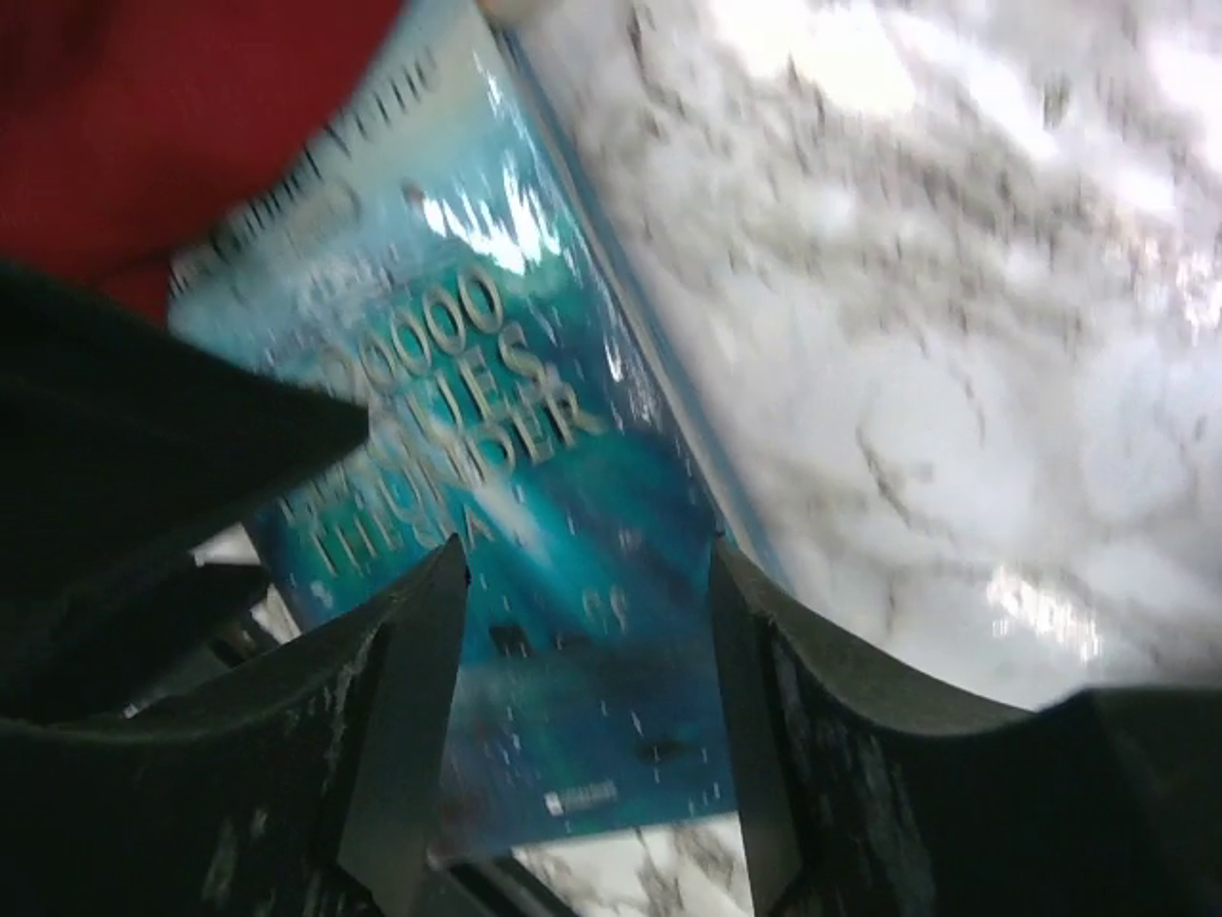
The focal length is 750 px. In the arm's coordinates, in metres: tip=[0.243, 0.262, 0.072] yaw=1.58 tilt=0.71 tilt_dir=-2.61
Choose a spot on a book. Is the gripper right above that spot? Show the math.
Book: at (430, 276)
Where the gripper would land: (647, 509)
Error right in the picture ≈ -0.056 m
Error up in the picture ≈ 0.054 m
Picture right, in the arm's axes = (cos(yaw), sin(yaw)) = (cos(1.58), sin(1.58)) = (-0.009, 1.000)
Picture up, in the arm's axes = (-sin(yaw), cos(yaw)) = (-1.000, -0.009)
Move = error right × picture right + error up × picture up = -0.056 × (-0.009, 1.000) + 0.054 × (-1.000, -0.009) = (-0.053, -0.056) m
Target = tip + move = (0.243, 0.262) + (-0.053, -0.056) = (0.190, 0.206) m
Length of the move = √((-0.053)² + (-0.056)²) = 0.077 m
Lined up (within 0.02 m)? 0.077 ≥ 0.02, so no
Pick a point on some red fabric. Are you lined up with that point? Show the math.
Red fabric: at (149, 113)
Where the gripper would land: (647, 509)
Error right in the picture ≈ -0.099 m
Error up in the picture ≈ 0.089 m
Picture right, in the arm's axes = (cos(yaw), sin(yaw)) = (cos(1.58), sin(1.58)) = (-0.009, 1.000)
Picture up, in the arm's axes = (-sin(yaw), cos(yaw)) = (-1.000, -0.009)
Move = error right × picture right + error up × picture up = -0.099 × (-0.009, 1.000) + 0.089 × (-1.000, -0.009) = (-0.088, -0.100) m
Target = tip + move = (0.243, 0.262) + (-0.088, -0.100) = (0.155, 0.162) m
Length of the move = √((-0.088)² + (-0.100)²) = 0.133 m
Lined up (within 0.02 m)? 0.133 ≥ 0.02, so no
